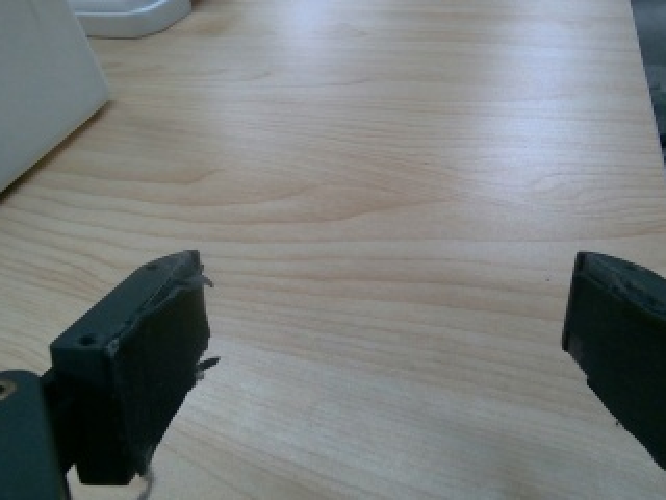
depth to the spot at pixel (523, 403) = 5.1 inches
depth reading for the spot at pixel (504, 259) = 6.5 inches
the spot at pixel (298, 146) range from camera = 9.0 inches
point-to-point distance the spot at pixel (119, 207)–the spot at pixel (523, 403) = 7.4 inches
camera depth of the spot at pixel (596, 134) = 8.2 inches
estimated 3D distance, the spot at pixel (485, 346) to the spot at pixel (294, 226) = 3.6 inches
